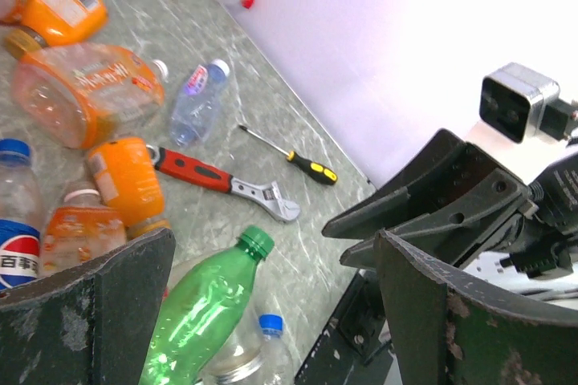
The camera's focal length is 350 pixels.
When painting this scene from back to front, would the orange juice bottle at (x=87, y=87) be painted after the green bottle at (x=203, y=306)? Answer: No.
Suppose a depth sensor read the green bottle at (x=203, y=306) as exactly as far away as the orange juice bottle at (x=87, y=87), and the reading for the orange juice bottle at (x=87, y=87) was accurate. Was the reading for the green bottle at (x=203, y=306) too high or too low? Answer: Too high.
After a left-right flip of the image, is the orange juice bottle at (x=87, y=87) to the right or left of the green bottle at (x=203, y=306)? Answer: Right.
